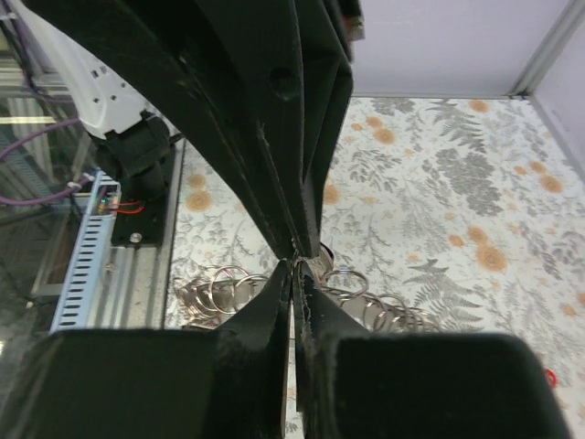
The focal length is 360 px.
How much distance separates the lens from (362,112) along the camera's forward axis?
0.693 meters

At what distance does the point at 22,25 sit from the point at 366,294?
0.739m

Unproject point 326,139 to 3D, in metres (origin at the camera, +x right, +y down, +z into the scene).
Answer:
(0.013, -0.035, 0.149)

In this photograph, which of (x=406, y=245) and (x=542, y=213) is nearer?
(x=406, y=245)

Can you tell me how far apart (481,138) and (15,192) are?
0.803 meters

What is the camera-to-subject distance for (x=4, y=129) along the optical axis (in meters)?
0.614

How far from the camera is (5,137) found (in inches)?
23.83

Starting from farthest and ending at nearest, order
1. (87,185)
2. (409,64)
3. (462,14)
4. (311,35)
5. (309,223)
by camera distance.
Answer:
(409,64) → (462,14) → (87,185) → (309,223) → (311,35)

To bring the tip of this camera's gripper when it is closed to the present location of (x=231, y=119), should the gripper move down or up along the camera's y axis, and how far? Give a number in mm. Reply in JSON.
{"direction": "up", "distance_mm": 51}

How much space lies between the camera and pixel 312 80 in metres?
0.127

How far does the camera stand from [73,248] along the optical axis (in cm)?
49.5

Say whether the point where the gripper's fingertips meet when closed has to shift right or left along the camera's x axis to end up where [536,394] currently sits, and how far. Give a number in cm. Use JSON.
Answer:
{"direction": "right", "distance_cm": 2.2}

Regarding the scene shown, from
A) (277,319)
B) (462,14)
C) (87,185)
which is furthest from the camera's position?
(462,14)

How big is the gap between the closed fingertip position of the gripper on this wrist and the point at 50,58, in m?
0.365

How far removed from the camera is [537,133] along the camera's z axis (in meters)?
0.696

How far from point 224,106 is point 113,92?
35.4cm

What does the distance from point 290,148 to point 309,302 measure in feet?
0.156

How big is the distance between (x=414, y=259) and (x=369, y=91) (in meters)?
0.448

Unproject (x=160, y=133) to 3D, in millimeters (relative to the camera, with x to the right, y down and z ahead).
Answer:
(-172, -115, 454)

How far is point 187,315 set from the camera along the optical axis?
0.454m

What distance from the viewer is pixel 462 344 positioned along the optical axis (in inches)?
1.32

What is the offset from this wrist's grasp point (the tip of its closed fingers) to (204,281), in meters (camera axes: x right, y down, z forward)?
(-0.122, 0.059, 0.332)

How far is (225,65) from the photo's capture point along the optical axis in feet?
0.327

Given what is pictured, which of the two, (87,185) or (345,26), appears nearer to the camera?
(345,26)

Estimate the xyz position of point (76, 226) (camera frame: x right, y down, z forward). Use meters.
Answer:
(-0.321, 0.004, 0.519)

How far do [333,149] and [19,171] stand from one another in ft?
2.024

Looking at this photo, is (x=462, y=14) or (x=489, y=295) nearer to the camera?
(x=489, y=295)
